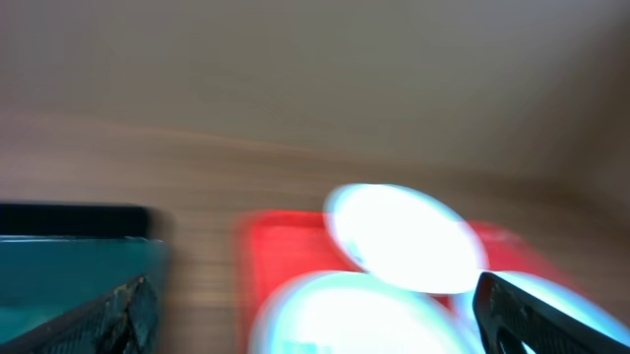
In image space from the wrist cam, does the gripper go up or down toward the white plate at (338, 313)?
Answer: Down
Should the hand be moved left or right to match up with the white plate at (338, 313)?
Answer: Right
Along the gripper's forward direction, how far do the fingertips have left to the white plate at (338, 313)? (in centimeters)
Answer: 14.6 cm
